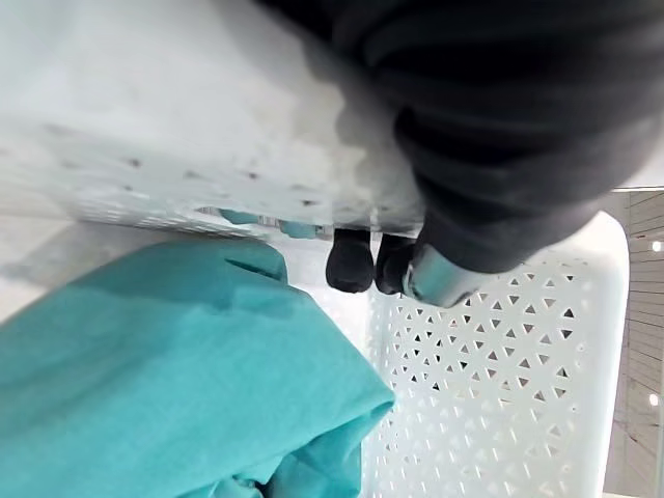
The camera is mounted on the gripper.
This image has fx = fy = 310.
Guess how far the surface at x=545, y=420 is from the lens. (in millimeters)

166mm.

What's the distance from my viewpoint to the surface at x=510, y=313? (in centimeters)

I'd estimate 18.0cm.

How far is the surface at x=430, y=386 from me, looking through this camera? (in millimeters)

Around 224mm.

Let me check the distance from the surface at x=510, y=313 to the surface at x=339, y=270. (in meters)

About 0.113m, straight-line.

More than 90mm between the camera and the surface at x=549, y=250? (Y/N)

Y

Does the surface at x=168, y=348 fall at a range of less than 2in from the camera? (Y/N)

N

